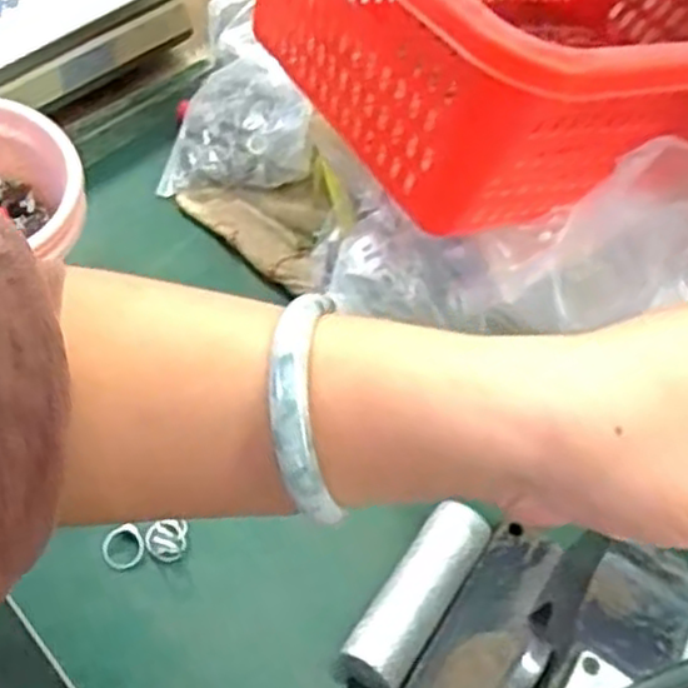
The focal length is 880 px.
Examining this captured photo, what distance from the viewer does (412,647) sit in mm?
541

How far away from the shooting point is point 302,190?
745 millimetres

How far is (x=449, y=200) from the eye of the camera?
1.778 feet

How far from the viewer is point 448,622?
56.2 centimetres

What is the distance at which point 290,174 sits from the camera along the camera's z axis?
2.423 feet

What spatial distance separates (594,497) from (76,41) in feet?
2.10

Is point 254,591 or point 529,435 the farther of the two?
point 254,591

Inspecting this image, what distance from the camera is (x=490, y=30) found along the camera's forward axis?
0.44 metres

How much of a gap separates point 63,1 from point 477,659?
617mm

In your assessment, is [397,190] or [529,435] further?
[397,190]

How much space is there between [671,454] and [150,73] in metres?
0.72

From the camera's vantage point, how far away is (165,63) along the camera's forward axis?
834 millimetres

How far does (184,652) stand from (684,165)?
1.409 feet

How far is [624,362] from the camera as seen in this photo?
0.22 m

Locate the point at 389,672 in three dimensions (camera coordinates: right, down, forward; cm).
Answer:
(2.5, 19.2, 52.8)

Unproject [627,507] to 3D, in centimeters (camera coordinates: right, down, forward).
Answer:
(6.6, 3.9, 22.2)

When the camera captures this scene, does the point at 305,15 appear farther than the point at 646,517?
Yes

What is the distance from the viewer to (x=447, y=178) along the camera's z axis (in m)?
0.53

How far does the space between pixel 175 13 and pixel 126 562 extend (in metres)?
0.49

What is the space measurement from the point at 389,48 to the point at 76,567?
0.37m

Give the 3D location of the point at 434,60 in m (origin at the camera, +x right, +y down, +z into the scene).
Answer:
(0.049, -0.158, 0.501)
